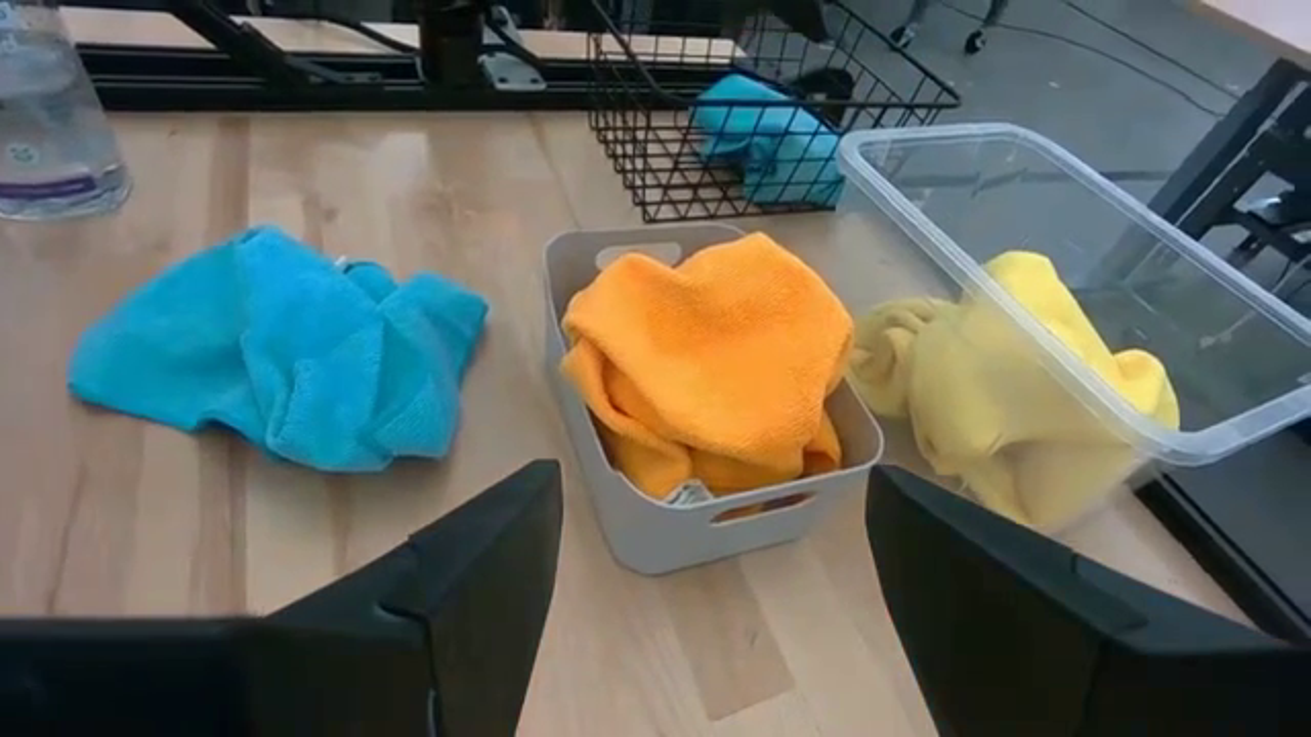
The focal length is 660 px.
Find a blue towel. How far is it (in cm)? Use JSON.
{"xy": [271, 344], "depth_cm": 33.2}
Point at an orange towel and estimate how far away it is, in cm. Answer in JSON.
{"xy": [707, 338], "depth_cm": 32.7}
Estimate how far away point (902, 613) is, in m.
0.093
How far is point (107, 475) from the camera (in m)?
0.324
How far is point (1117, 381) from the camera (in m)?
0.357
